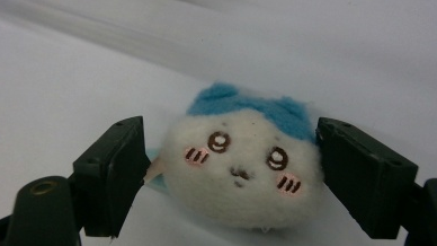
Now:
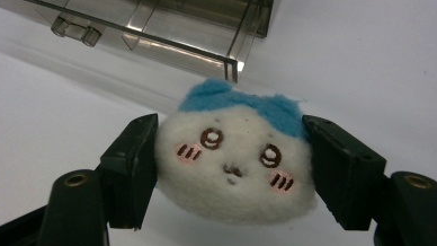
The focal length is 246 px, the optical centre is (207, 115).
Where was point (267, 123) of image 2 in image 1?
moved
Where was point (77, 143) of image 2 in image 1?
out of view
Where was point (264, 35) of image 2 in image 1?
out of view
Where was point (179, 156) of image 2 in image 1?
moved
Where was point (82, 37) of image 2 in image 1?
out of view
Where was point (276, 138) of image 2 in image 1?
moved
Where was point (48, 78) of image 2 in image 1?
out of view
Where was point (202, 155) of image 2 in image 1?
moved
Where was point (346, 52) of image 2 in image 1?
out of view
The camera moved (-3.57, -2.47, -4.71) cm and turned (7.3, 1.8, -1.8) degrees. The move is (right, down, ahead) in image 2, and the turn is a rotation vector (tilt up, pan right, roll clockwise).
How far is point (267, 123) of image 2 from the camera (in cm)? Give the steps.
Same point in image 1: it moved, so can't triangulate
Estimated depth: about 7.3 cm
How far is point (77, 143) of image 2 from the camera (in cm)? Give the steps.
Same point in image 1: out of view, so can't triangulate
Estimated depth: about 18.9 cm
